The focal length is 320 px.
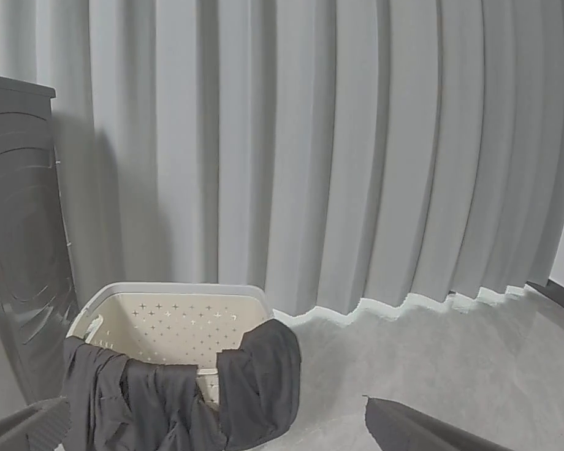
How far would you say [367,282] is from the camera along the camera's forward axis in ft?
4.302

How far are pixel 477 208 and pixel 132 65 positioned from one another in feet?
4.634

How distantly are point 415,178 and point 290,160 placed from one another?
1.561 ft

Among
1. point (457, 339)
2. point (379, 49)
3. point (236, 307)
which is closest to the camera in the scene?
point (236, 307)

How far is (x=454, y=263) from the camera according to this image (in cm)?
131.5

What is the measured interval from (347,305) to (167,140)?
903 millimetres

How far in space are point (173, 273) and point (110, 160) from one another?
1.532 ft

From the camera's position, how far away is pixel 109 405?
41.8cm

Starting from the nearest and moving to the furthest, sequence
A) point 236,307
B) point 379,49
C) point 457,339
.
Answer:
point 236,307, point 379,49, point 457,339

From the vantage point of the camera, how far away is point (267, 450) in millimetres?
657

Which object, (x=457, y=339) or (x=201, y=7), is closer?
(x=201, y=7)

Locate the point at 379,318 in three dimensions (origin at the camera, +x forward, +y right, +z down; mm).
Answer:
(1286, 411, 375)

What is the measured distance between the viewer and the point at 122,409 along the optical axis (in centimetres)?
42.6

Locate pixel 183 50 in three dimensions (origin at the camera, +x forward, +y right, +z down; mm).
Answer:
(878, -281, -546)

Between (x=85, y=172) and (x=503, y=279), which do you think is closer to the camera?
(x=85, y=172)

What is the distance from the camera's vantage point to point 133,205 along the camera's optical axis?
3.201 feet

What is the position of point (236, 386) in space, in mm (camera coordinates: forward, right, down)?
(467, -64, 257)

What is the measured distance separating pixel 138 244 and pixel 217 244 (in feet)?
0.931

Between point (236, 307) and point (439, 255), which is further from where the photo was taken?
point (439, 255)

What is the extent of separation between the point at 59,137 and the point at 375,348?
1281 millimetres

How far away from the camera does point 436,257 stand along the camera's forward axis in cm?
131.7

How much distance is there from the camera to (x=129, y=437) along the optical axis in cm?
45.6

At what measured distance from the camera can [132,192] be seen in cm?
96.3
